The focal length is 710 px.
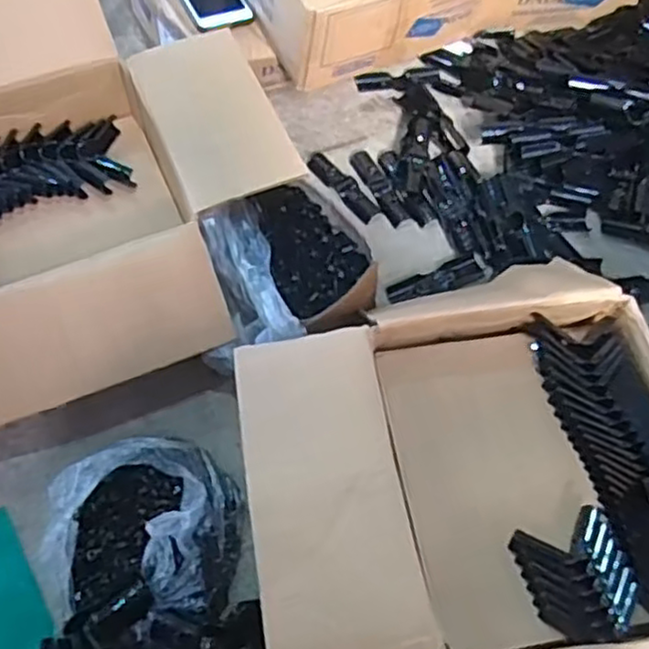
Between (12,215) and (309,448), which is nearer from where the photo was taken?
(309,448)

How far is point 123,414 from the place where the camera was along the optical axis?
820 millimetres

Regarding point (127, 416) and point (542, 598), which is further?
point (127, 416)

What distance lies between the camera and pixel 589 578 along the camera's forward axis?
0.62 meters

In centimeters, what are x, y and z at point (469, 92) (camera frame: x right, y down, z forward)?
(21.1, -33.7, 103.2)

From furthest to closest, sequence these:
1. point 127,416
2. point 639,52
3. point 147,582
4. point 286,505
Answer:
point 639,52 → point 127,416 → point 147,582 → point 286,505

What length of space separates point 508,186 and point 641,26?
0.44 metres

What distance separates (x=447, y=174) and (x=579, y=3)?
0.38 m

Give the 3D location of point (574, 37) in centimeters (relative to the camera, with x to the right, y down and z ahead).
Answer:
(37.9, -43.6, 107.4)

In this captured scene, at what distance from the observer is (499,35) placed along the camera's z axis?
1107 mm

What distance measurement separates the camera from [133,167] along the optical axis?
900 millimetres

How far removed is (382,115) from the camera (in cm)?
103.8

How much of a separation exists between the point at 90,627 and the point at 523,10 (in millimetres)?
1003

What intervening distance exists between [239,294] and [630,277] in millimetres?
495

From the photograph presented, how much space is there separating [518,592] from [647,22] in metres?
0.93

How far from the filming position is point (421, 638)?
57.2 centimetres

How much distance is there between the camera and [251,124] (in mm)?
813

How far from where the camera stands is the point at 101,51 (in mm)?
891

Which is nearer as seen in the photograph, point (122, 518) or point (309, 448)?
point (309, 448)

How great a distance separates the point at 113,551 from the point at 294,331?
283mm

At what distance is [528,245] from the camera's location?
2.920 feet

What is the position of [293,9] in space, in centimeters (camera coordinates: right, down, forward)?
(-3.6, -37.2, 83.5)

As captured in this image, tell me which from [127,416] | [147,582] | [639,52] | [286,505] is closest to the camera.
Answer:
[286,505]
